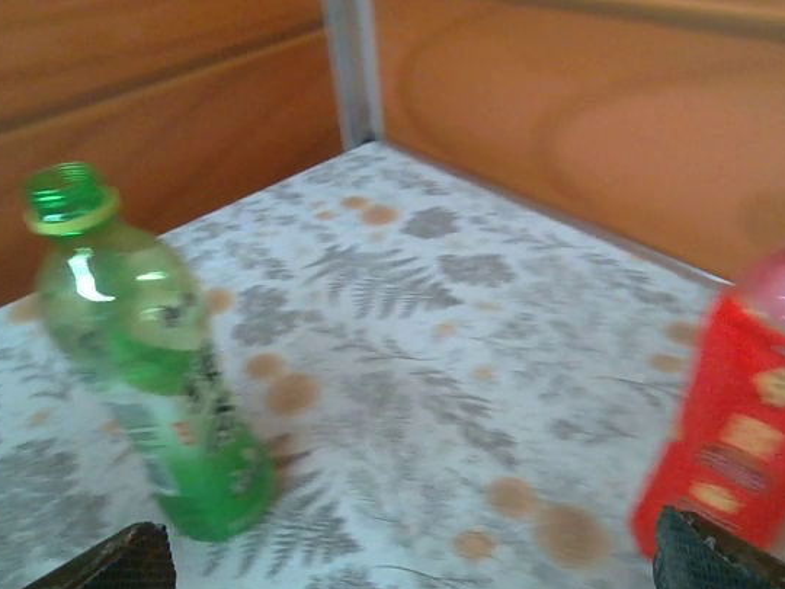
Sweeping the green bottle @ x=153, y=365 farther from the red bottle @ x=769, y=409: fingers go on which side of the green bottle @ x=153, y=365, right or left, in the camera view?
Right
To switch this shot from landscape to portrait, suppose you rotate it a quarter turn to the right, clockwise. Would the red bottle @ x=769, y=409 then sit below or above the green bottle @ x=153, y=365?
Below
